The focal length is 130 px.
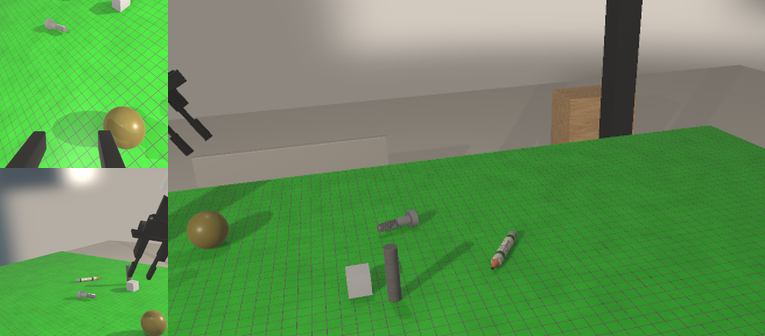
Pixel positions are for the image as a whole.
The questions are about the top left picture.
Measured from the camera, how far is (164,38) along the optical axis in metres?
0.29

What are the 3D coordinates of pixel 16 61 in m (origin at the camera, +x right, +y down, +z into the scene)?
(-0.207, -0.068, 0.396)

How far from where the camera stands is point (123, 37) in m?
0.32

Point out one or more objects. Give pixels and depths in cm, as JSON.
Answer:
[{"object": "ball", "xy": [125, 127], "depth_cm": 18.8}, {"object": "bolt", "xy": [51, 25], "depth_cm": 38.2}]

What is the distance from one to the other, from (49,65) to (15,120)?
0.530 ft

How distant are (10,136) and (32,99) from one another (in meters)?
0.10

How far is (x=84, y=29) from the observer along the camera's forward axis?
36.8 cm

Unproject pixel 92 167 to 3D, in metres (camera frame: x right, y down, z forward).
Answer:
(0.015, 0.151, 0.240)

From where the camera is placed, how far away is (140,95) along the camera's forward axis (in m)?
0.26

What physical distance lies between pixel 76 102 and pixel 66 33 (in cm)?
21.5

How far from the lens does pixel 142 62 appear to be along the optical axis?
0.934 ft

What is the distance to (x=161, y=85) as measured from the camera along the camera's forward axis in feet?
0.85

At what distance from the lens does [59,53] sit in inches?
14.19

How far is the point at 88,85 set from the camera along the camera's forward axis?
0.30m
